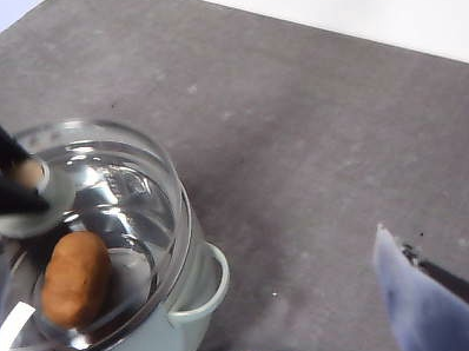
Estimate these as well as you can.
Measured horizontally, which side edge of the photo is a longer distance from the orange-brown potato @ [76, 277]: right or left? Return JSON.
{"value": "right"}
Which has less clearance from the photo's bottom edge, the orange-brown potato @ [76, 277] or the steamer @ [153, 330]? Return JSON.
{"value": "the steamer"}
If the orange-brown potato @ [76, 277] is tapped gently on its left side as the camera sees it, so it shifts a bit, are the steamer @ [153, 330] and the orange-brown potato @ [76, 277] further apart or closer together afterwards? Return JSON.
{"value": "closer together"}
